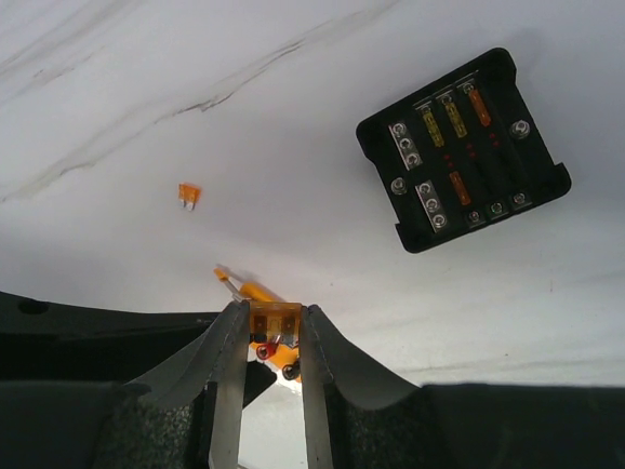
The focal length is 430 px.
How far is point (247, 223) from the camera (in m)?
0.328
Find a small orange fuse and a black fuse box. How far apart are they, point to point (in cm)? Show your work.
Small orange fuse: pixel (188, 193), depth: about 35.2 cm
Black fuse box: pixel (457, 151), depth: about 23.5 cm
Gap in the image plane: about 17.5 cm
Depth gap = 35.2 - 23.5 = 11.7 cm
Total distance = sqrt(gap in the image plane^2 + depth gap^2) = sqrt(17.5^2 + 11.7^2) = 21.1 cm
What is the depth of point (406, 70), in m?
0.271
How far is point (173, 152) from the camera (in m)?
0.359
